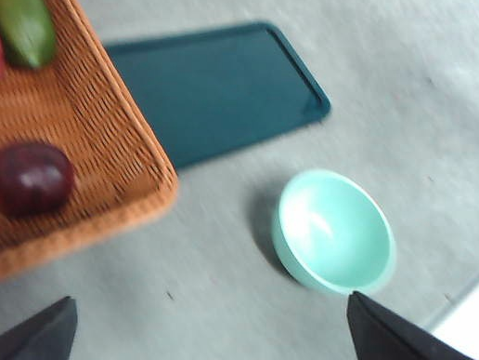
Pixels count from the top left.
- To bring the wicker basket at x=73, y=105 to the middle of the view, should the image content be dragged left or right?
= right
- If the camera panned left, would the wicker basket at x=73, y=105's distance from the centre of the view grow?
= no
